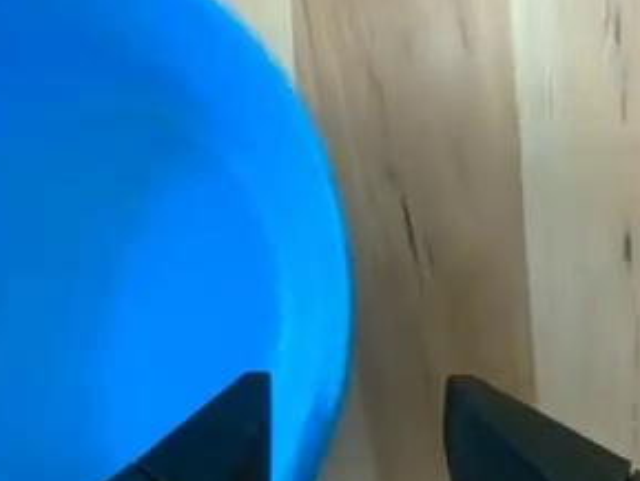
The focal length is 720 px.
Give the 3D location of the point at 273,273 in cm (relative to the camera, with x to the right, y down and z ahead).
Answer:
(-1.0, 0.7, 15.6)

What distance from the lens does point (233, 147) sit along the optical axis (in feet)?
0.51

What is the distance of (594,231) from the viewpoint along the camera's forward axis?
15.1 cm

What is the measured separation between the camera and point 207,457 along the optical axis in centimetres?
7.5

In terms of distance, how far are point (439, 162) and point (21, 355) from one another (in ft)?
0.34

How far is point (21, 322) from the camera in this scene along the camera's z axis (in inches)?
6.39

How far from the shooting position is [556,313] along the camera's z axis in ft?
0.49

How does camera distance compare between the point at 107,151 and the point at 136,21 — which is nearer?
the point at 136,21

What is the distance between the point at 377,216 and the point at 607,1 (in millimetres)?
65

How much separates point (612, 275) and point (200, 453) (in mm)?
105

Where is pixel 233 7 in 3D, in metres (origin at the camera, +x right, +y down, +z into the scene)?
(-0.020, -0.052, 0.166)

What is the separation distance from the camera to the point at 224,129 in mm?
155

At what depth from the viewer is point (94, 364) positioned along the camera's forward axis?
0.525 feet

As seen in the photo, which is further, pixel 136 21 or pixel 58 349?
pixel 58 349

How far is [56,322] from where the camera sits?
16.2 cm

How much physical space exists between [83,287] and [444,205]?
0.08 meters

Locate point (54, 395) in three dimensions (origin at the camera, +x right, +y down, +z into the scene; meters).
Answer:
(-0.061, 0.036, 0.160)

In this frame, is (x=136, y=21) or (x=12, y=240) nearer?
(x=136, y=21)

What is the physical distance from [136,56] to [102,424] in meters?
0.08

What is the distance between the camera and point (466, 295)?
0.15 metres
